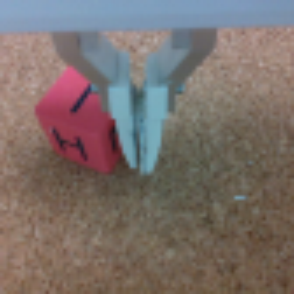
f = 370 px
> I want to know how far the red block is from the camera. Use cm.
About 16.2 cm.
